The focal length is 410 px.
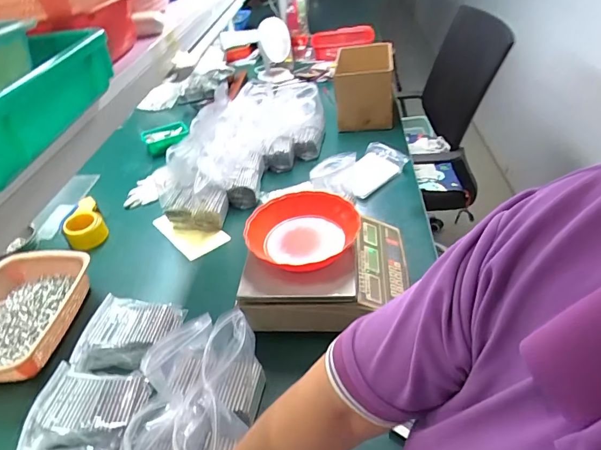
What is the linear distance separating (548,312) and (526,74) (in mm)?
1270

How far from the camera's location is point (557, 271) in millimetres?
218

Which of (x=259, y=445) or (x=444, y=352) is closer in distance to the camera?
(x=444, y=352)

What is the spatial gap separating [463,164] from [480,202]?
20.5 centimetres

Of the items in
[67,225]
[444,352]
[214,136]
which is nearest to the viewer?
[444,352]

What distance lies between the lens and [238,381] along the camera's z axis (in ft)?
2.073

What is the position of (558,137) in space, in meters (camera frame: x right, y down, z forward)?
(0.924, -0.313, 1.458)

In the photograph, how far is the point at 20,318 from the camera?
82.0 cm

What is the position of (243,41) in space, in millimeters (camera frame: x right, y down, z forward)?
(-269, -864, 1917)

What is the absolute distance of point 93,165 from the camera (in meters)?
1.305

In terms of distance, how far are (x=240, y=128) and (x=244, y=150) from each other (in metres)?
0.183

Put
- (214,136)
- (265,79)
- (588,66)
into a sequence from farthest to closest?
(265,79) > (588,66) > (214,136)

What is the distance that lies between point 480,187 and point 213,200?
0.971 metres

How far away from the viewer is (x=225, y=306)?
1.063 metres

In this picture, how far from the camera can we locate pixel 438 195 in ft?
4.673

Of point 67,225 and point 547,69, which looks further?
point 547,69

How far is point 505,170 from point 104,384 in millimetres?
1419

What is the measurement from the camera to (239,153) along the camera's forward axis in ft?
3.487

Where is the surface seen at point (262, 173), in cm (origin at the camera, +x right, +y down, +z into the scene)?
(-11.1, -15.1, 119.6)

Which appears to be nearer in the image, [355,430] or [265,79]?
[355,430]

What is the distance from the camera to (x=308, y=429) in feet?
1.081

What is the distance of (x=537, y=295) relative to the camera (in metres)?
0.222
